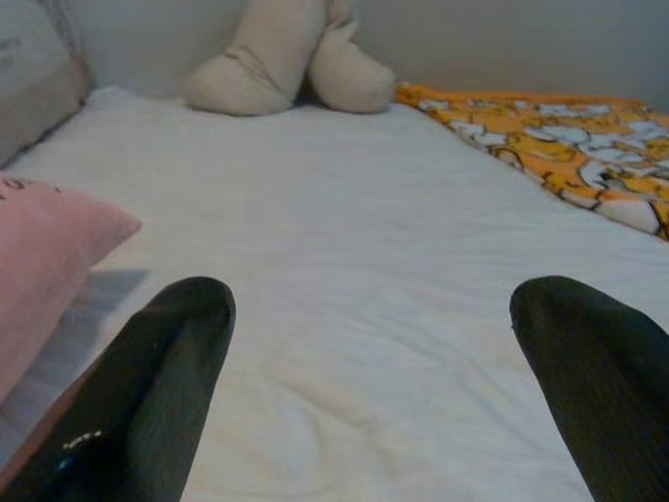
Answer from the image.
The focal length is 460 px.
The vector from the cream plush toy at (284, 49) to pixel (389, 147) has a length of 0.344 m.
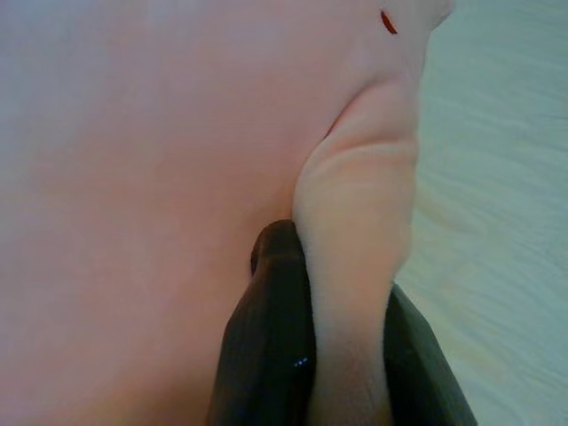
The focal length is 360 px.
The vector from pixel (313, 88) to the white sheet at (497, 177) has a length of 0.290 m.
